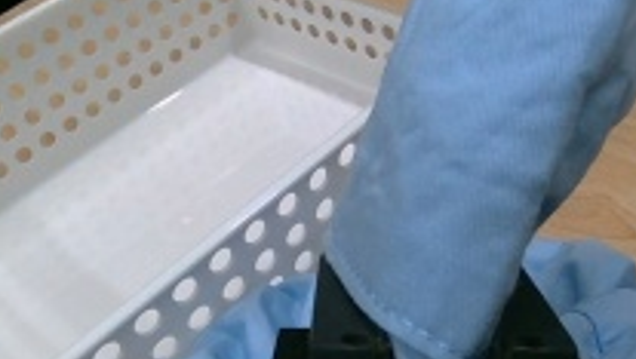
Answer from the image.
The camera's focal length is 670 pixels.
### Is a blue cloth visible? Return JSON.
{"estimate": true}

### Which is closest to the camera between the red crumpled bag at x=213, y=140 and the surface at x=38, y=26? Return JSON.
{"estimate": null}

